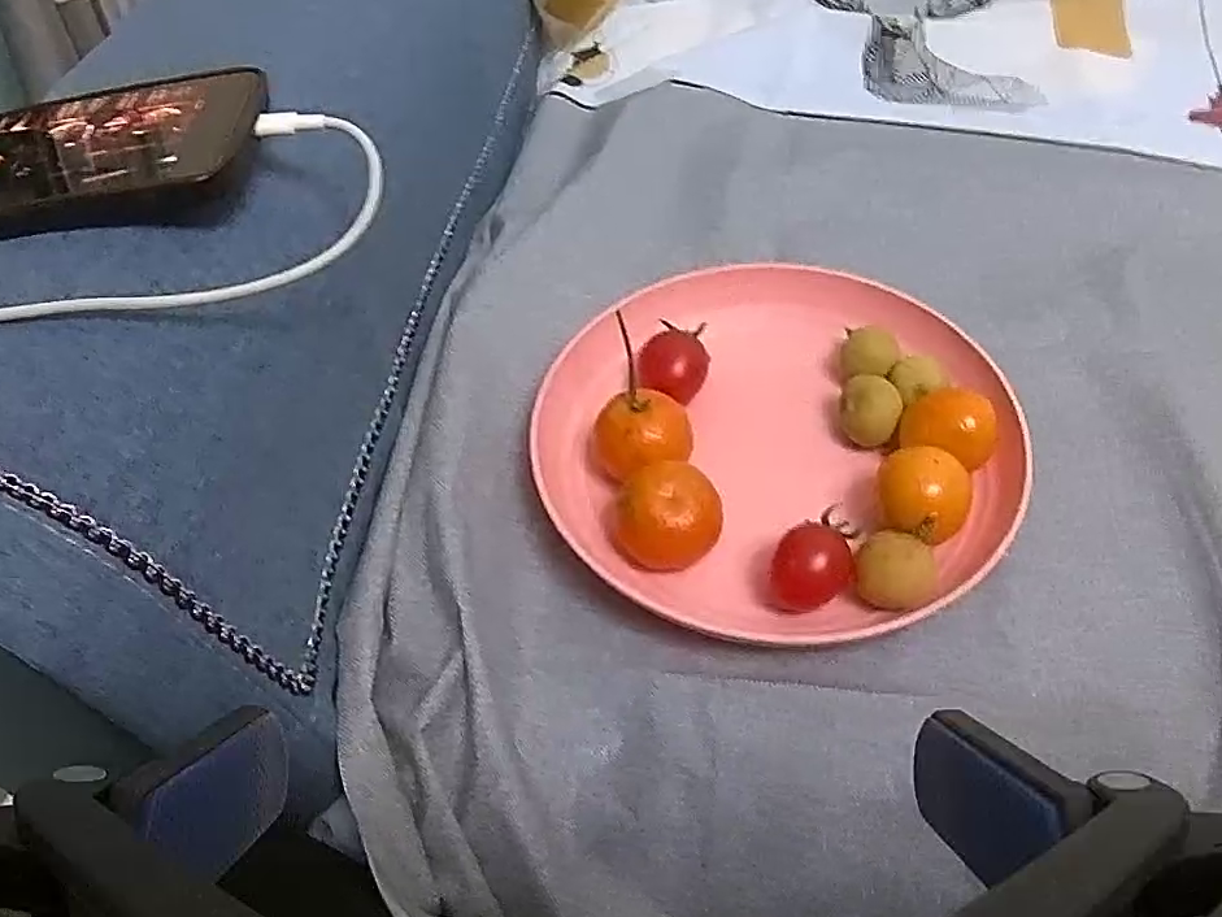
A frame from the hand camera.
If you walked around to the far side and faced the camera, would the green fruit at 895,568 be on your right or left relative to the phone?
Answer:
left
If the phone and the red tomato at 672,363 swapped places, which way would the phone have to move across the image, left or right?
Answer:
right
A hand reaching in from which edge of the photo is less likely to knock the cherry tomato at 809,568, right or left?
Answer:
left
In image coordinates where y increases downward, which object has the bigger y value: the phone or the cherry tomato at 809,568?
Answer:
the cherry tomato
